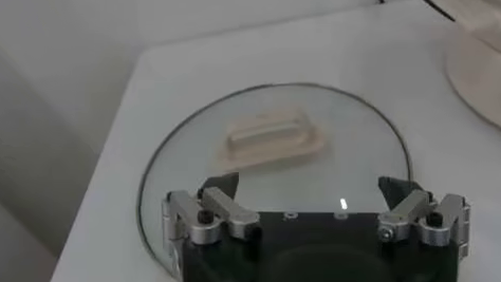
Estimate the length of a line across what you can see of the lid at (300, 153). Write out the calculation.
Physical size ≈ 28.1 cm
Edge pixels: (137, 199), (394, 128)
Apparent size = sqrt((394 - 137)^2 + (199 - 128)^2) = 267 px
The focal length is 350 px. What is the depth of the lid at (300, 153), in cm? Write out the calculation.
Distance from the camera = focal length * physical size / apparent size = 350 * 28.1 / 267 = 36.8 cm
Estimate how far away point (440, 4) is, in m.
0.360
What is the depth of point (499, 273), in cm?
26.0
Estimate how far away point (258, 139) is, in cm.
33.5
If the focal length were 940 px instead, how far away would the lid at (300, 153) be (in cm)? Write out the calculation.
Distance from the camera = focal length * physical size / apparent size = 940 * 28.1 / 267 = 98.9 cm
